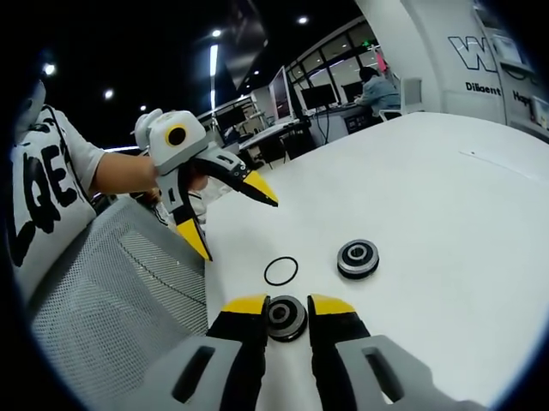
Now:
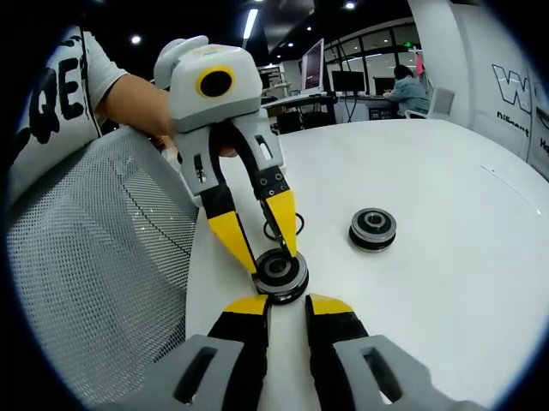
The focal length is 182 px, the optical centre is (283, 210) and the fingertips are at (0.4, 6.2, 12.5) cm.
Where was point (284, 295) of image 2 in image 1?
[286, 333]
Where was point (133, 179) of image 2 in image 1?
[139, 248]
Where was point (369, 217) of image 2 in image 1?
[351, 251]
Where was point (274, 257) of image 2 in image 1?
[276, 304]
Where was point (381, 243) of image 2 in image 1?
[367, 271]
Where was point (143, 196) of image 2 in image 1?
[152, 262]
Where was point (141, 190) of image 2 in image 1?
[149, 257]
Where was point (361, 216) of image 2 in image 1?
[345, 251]
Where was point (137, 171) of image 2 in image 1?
[141, 240]
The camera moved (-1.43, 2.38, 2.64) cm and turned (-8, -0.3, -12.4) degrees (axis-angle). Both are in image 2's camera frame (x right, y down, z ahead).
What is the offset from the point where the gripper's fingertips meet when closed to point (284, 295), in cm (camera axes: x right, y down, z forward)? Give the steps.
Same point in image 1: (286, 333)
Lens distortion: too large to triangulate
Depth by eye: about 11.6 cm
Right of the camera: about 0.1 cm
Down from the camera: about 5.8 cm
From the fingertips = (right, down, depth) - fingertips = (0.1, 5.8, 11.6) - (0.4, 6.2, 12.5) = (-0.3, -0.4, -0.9) cm
If I closed now, would that point be between the fingertips? yes
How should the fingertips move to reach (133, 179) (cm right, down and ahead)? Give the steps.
Same point in image 1: (139, 248)
Lens distortion: too large to triangulate
Depth by eye: about 18.3 cm
Right of the camera: about -20.4 cm
Down from the camera: about -4.3 cm
From the fingertips = (right, down, depth) - fingertips = (-20.4, -4.3, 18.3) - (0.4, 6.2, 12.5) = (-20.8, -10.5, 5.8) cm
If I closed now, would that point be between the fingertips? no
